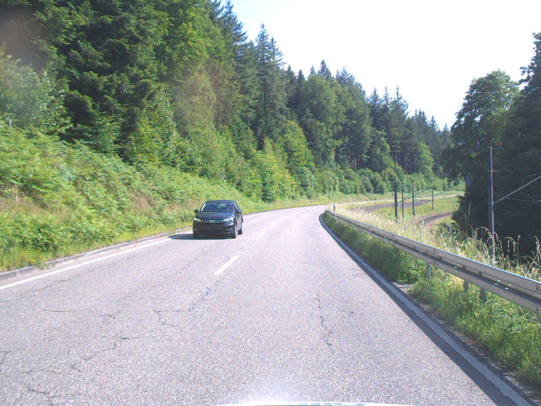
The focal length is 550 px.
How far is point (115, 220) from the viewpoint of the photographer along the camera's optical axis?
20338 mm

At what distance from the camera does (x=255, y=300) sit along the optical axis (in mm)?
8496

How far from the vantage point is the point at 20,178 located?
50.3 ft

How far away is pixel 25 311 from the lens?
7778 millimetres

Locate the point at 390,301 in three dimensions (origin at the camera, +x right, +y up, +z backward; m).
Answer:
(1.89, -1.49, -8.57)

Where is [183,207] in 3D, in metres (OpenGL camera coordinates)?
(-5.20, -0.28, -32.77)

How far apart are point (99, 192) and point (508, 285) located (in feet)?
55.2

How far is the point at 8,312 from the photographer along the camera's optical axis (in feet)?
25.2

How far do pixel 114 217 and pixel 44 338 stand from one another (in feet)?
47.8

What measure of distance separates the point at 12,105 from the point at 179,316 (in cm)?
1502

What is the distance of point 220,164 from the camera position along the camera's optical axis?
189ft

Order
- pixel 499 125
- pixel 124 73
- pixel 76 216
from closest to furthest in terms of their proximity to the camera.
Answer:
pixel 76 216, pixel 124 73, pixel 499 125

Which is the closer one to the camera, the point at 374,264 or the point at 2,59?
the point at 374,264

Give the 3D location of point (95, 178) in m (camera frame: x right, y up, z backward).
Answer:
(-7.17, 0.95, -22.74)

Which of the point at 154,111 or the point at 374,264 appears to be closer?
the point at 374,264

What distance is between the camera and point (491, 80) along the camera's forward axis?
3088 inches

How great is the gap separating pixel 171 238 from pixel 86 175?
4.35 metres

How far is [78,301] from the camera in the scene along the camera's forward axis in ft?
27.7

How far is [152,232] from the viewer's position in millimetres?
21727

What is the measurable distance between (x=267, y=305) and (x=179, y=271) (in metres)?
4.39

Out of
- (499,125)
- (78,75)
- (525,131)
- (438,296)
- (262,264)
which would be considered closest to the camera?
(438,296)

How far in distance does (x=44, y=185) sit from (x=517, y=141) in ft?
186

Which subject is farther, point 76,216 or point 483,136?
point 483,136
